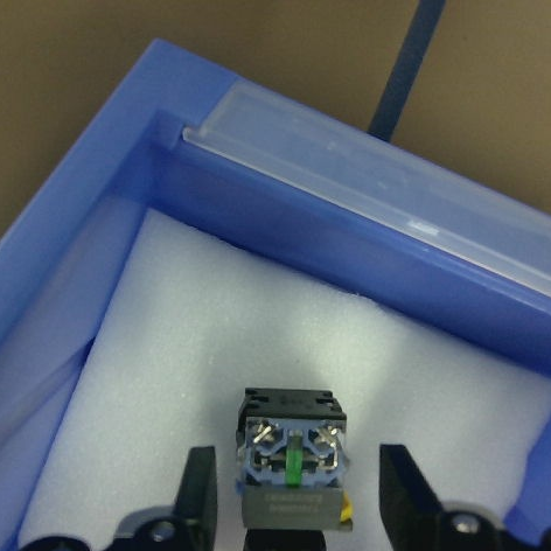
In the wrist camera, up or down from the end effector centerline, how far is the white foam at (173, 351), in centimeters? A rough figure will do. Don't use digits.
up by three centimetres
Work out how far left or right the white foam at (173, 351) is from the claw. I need it in centimeters. A rough figure will do. Don't use digits.
left by four centimetres
What forward advance puts the fingertips level with the white foam at (173, 351), in centimeters? A rough figure will do. Don't use digits.
four centimetres
